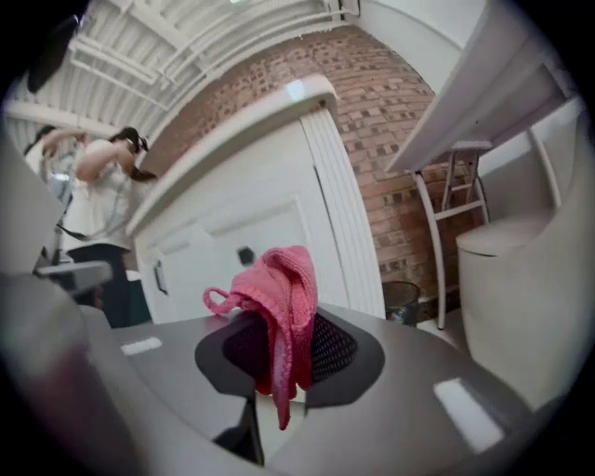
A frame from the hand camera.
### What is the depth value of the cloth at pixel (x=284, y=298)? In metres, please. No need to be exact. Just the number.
0.08

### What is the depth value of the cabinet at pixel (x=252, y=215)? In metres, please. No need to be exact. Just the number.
0.24

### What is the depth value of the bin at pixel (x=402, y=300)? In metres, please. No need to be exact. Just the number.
0.52

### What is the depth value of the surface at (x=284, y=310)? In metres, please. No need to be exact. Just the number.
0.07

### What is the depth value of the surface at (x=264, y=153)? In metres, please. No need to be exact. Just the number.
0.22

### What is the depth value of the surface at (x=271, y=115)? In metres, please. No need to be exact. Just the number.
0.19

